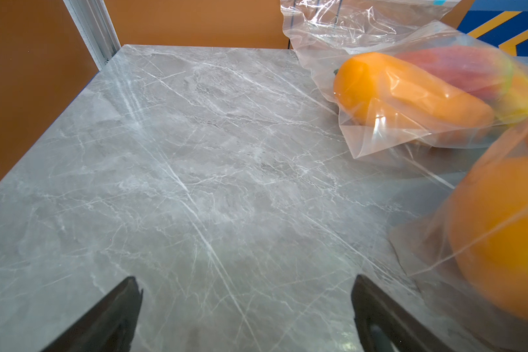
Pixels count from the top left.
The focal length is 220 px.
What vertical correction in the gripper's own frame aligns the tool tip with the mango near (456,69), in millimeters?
It's 66 mm up.
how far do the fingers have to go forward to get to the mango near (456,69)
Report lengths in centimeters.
Around 18 cm forward.
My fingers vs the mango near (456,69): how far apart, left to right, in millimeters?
That's 215 mm to the right.
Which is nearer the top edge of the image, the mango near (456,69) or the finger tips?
The mango near (456,69) is nearer the top of the image than the finger tips.
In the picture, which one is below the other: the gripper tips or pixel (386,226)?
The gripper tips appear below pixel (386,226) in the picture.
